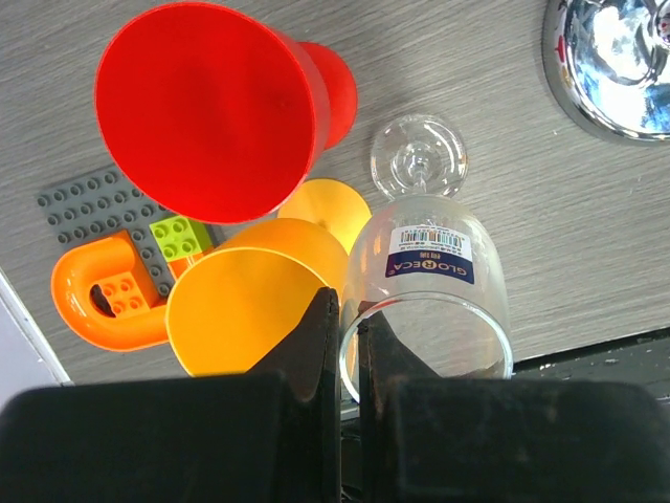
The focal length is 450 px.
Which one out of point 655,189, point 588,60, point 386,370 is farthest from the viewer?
point 655,189

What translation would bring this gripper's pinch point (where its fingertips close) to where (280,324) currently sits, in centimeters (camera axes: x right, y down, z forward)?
(-3.8, 2.4, 11.8)

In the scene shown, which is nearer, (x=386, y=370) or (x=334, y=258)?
(x=386, y=370)

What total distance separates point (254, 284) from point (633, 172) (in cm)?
27.0

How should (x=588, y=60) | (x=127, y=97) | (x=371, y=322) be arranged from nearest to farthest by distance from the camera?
(x=371, y=322) → (x=127, y=97) → (x=588, y=60)

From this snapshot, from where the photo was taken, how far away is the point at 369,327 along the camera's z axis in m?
0.11

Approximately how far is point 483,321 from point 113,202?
0.33m

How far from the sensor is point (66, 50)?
340 millimetres

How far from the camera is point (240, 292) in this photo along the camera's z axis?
258 mm

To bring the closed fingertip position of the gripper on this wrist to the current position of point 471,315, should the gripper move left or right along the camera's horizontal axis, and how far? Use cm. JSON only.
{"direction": "right", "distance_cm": 3.2}

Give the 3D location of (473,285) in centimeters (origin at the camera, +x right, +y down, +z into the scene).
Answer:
(3.9, 0.9, 12.4)

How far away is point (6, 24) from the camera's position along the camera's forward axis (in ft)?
1.12

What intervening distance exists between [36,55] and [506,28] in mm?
336

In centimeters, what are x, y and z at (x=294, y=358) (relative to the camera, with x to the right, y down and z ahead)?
(-0.8, 2.1, 9.1)

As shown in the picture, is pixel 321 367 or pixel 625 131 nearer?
pixel 321 367

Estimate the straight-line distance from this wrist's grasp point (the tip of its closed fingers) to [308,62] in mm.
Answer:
96

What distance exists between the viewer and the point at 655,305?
0.33m

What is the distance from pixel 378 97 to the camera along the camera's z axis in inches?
12.41

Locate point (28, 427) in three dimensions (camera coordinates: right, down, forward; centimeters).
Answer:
(-2.1, 1.2, 3.3)

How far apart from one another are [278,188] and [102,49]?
0.23 m

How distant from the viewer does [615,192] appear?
0.31m

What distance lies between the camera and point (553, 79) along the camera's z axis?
286 millimetres

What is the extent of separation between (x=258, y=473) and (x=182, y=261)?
34.2cm

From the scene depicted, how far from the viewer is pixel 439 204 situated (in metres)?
0.15

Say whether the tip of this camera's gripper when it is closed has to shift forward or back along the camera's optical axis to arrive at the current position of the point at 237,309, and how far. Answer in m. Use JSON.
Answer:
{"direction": "forward", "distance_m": 0.104}

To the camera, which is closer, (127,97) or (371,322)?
(371,322)

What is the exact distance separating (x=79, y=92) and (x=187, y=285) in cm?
23.3
